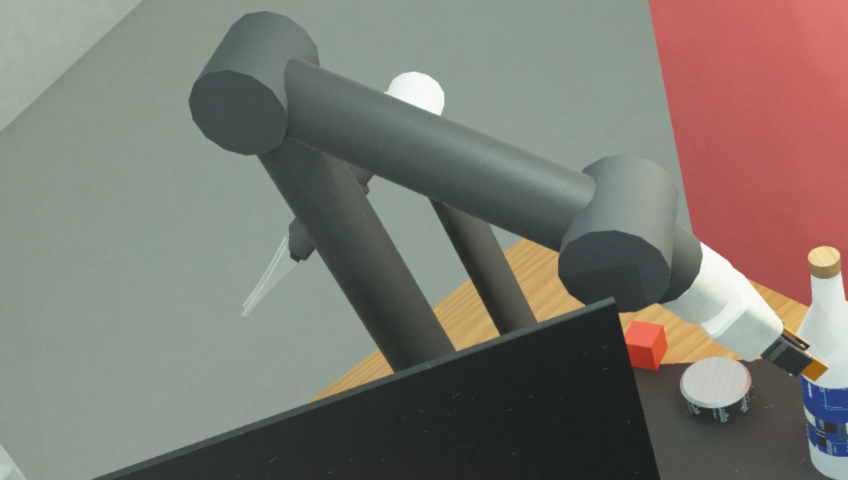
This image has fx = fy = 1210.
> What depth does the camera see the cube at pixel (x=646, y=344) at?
1.54m
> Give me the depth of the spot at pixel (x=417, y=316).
1.26m
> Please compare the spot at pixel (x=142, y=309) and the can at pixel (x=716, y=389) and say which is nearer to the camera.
The can at pixel (x=716, y=389)
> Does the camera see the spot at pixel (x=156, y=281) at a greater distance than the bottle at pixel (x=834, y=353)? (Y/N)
Y
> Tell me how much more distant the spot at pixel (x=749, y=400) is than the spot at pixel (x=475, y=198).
0.42m
